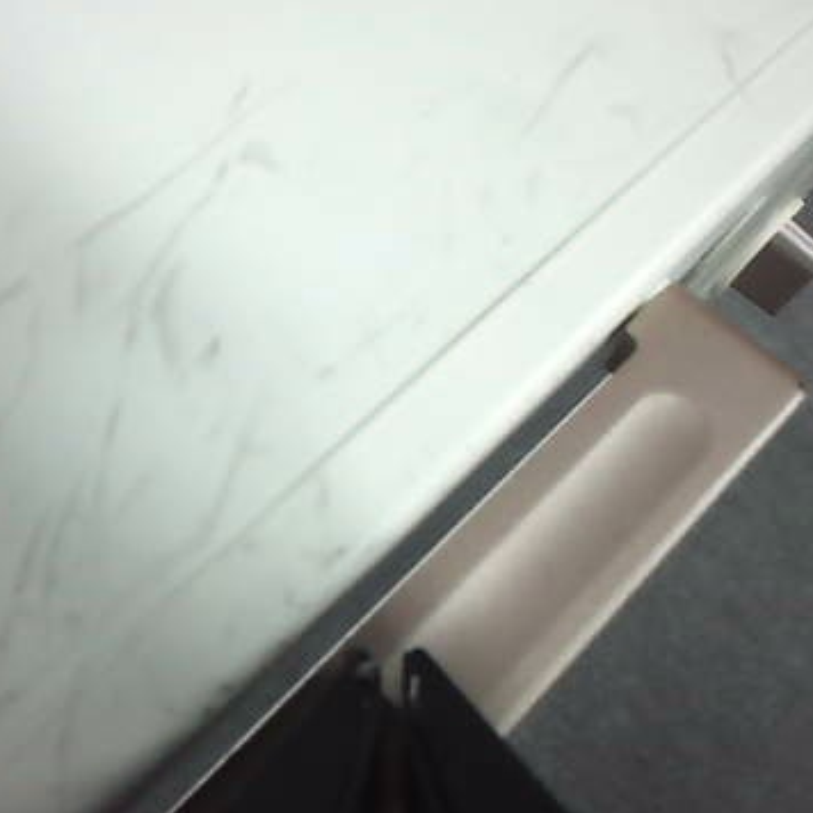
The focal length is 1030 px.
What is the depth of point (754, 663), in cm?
34.1
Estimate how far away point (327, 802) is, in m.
0.086
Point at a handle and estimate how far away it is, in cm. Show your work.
Pixel: (601, 524)
Edge pixels: (523, 467), (647, 575)
Size in pixels = √((647 - 523)² + (575 - 467)²) = 164 px
Actual size ≈ 2.2 cm
Distance = focal length · actual size / size in pixels = 1030 · 2.2 / 164 = 13.8 cm
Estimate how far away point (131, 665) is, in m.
0.114
